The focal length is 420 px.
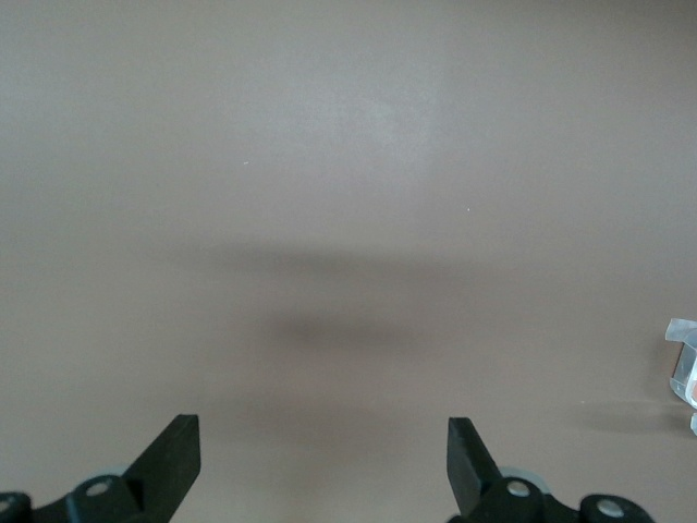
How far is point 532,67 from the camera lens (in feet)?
1.573

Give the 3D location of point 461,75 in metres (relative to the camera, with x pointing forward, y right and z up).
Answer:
(0.481, 0.125, 0.218)

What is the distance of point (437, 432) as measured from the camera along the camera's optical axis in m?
0.580

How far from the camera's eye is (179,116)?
0.491 meters

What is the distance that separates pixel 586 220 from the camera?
51.7 cm

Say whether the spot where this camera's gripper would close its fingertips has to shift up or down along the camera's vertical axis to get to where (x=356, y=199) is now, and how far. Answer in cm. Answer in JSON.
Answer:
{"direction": "up", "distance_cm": 14.2}

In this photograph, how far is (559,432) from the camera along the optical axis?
1.906 feet

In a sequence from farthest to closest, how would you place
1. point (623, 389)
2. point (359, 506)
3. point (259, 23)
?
point (359, 506), point (623, 389), point (259, 23)

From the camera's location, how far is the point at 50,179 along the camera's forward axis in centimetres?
50.6

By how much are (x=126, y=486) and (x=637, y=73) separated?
0.605 metres

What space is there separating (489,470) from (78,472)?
0.682m

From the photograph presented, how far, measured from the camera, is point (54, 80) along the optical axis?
0.482 meters

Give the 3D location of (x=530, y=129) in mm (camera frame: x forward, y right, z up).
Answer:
(494, 211, 161)

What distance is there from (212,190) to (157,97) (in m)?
0.121

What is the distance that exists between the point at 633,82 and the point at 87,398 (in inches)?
31.25

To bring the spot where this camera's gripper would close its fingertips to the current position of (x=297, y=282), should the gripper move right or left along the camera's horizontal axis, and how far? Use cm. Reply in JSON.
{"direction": "left", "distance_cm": 5.8}

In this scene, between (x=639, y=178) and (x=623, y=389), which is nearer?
(x=639, y=178)

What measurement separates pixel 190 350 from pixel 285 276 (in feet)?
0.540

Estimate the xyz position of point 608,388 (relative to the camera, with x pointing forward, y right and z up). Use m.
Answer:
(0.567, 0.347, -0.165)

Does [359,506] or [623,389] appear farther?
[359,506]

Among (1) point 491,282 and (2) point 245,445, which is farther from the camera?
(2) point 245,445

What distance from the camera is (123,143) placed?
498mm

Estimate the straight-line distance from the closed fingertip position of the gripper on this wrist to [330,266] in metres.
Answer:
0.371

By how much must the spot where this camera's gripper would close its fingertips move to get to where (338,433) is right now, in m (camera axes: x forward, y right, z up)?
(0.417, -0.009, -0.168)

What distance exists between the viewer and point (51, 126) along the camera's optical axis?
49.3 centimetres

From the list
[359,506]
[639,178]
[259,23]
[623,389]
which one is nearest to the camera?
[259,23]

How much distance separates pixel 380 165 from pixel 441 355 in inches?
10.16
